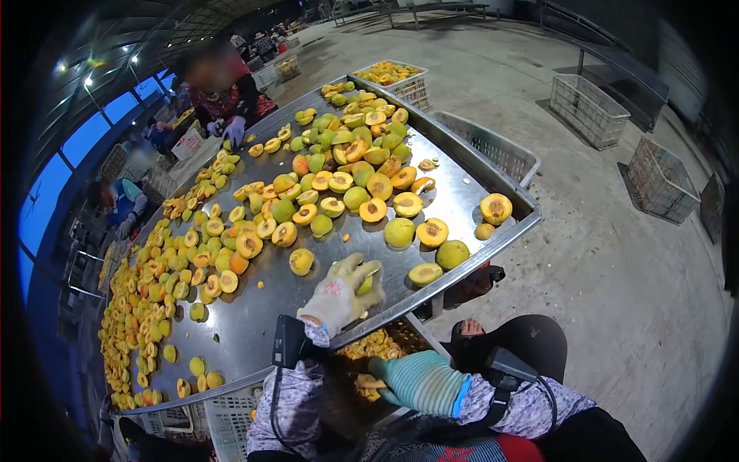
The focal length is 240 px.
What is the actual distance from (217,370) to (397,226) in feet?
1.883

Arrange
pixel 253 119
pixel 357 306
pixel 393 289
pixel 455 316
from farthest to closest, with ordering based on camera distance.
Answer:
pixel 253 119 > pixel 455 316 > pixel 393 289 > pixel 357 306

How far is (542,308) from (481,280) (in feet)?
1.152

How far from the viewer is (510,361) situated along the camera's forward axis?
22.8 centimetres

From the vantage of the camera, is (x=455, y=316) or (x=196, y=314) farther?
(x=455, y=316)

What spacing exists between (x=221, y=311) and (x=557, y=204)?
1.345 m

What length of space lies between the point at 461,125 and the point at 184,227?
130.2cm

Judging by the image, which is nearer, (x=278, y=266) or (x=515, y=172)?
(x=278, y=266)

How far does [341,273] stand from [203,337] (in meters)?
0.475

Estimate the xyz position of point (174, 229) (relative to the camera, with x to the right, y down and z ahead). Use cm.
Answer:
(-96.8, -4.4, 80.1)

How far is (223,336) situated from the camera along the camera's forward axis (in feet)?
1.533

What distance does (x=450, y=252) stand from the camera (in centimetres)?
41.5

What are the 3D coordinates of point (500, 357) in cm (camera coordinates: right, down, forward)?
(14.5, 14.4, 23.4)

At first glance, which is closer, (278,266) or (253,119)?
(278,266)

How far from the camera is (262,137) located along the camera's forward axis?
0.955 meters

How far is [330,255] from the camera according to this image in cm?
51.3

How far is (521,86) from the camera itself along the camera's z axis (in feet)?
4.708

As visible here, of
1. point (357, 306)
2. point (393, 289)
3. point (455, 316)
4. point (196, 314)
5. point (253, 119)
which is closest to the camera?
point (357, 306)

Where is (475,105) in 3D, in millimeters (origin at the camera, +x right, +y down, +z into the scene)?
(632, -882, 1306)

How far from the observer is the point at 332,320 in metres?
0.333

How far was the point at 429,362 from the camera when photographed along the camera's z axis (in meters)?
0.281

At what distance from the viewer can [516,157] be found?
74.7 cm

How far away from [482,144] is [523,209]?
56.3 centimetres
